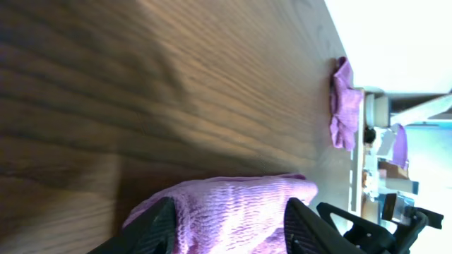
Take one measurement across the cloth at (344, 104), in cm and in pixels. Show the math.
True span ≈ 21.3 cm
Opposite edges: (339, 148), (350, 67)
Span in pixels = √((350 - 339)² + (148 - 67)²) = 82 px
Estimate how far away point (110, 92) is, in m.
0.115
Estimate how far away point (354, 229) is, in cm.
31.6
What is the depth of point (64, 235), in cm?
10.0
